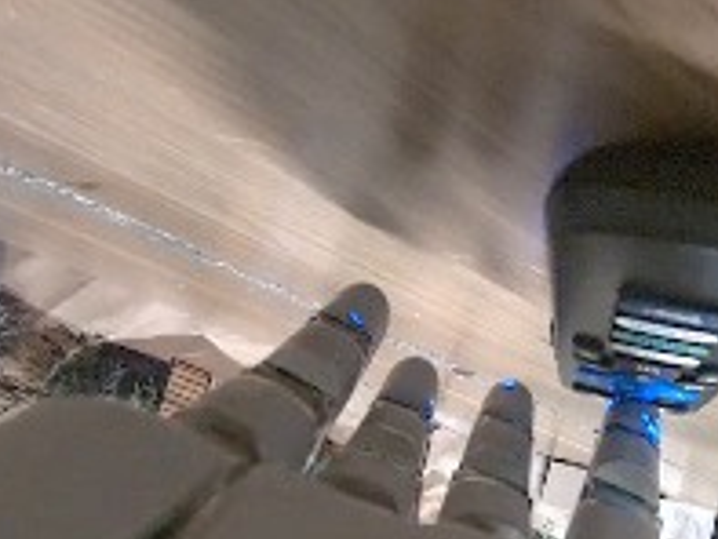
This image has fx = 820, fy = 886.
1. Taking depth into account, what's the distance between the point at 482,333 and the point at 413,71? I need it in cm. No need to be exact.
roughly 19cm
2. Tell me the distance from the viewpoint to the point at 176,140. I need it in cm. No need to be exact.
roughly 21cm
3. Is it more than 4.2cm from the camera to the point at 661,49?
yes
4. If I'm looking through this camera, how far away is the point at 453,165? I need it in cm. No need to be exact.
roughly 16cm
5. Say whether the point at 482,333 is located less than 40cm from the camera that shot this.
yes
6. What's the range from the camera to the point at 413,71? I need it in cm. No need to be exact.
roughly 13cm
